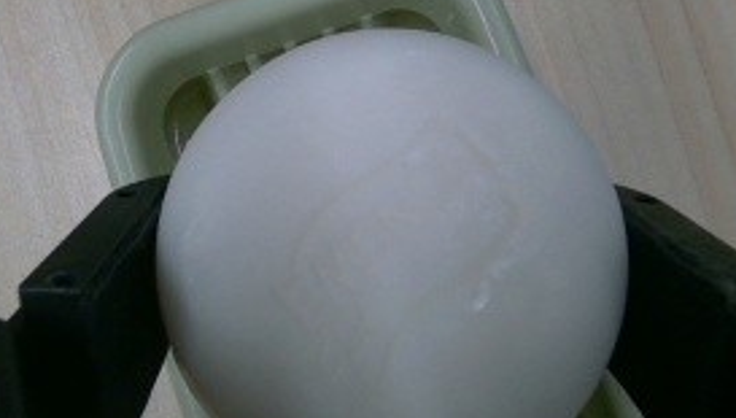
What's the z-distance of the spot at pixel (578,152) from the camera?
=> 7.7 cm
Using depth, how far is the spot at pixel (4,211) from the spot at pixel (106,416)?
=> 10.0 cm
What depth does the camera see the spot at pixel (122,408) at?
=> 7.1 cm
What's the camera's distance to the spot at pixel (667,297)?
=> 7.7 cm
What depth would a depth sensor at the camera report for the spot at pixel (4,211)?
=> 14.2 cm
